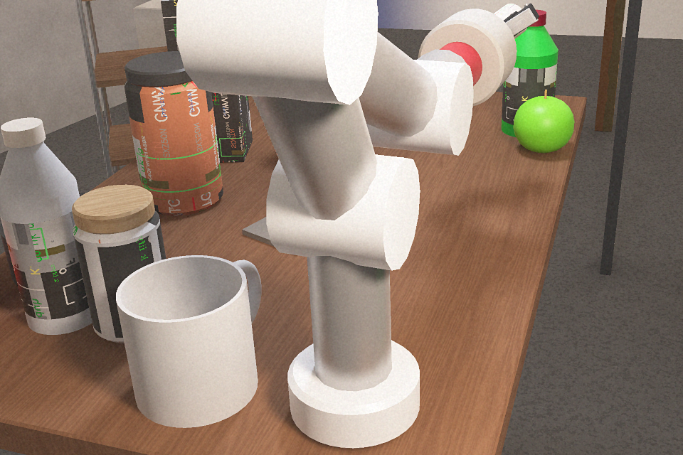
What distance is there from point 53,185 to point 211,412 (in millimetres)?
215

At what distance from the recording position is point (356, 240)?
0.482 metres

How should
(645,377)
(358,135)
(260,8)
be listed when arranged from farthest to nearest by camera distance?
(645,377) → (358,135) → (260,8)

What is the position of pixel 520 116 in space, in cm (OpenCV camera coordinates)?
(20.3, -12.5, 95.8)

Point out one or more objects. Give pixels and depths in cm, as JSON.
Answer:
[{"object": "mug", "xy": [195, 350], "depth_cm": 54.9}]

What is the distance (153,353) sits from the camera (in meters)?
0.551

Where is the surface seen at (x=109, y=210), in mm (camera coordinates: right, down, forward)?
(-172, -12, 624)

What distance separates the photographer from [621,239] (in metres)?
2.725

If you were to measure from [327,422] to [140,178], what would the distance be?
426 mm

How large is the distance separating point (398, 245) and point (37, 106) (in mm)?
3620

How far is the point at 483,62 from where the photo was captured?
2.372ft

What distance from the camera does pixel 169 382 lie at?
0.559 meters

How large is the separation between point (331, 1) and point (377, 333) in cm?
23.9

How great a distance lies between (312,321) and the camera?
0.543 m

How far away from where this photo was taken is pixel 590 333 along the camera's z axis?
2.267 metres

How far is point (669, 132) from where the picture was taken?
3.536m

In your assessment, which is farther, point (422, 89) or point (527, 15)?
point (527, 15)

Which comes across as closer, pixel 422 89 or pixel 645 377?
pixel 422 89
